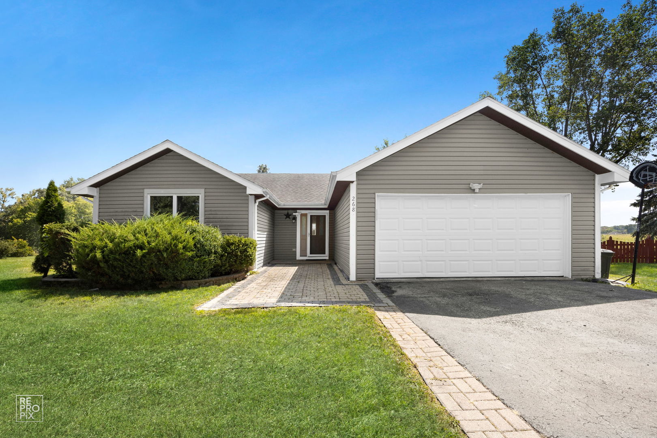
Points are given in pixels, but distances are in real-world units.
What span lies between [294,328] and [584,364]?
3.26 meters

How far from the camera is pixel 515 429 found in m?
2.06

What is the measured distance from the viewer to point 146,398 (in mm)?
2504

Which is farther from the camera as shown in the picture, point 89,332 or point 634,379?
point 89,332

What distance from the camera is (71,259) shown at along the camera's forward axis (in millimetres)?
8086

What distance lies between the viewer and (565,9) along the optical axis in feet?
58.6

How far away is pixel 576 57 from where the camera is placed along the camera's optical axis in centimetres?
1817

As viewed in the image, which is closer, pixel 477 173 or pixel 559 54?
pixel 477 173

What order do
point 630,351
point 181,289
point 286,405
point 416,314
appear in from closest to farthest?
point 286,405, point 630,351, point 416,314, point 181,289

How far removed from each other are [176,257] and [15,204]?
33191 millimetres

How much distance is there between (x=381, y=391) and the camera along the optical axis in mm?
2527

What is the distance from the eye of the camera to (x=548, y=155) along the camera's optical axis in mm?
8273

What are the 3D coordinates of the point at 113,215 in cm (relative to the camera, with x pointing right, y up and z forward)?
(-710, 10, 1016)

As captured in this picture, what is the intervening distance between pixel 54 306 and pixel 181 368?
4.41m

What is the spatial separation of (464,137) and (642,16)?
57.2 feet

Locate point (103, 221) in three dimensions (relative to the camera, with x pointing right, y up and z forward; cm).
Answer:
(-634, -7, 866)

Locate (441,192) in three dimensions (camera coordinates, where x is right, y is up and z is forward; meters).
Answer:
(2.99, 0.69, 8.15)

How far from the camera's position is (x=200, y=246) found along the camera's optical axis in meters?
7.76

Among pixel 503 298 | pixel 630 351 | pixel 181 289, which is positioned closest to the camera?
pixel 630 351

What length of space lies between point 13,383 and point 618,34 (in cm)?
2614

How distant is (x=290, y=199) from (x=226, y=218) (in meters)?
4.26

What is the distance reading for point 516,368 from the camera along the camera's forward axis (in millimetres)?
3033

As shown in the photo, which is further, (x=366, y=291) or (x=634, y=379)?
(x=366, y=291)
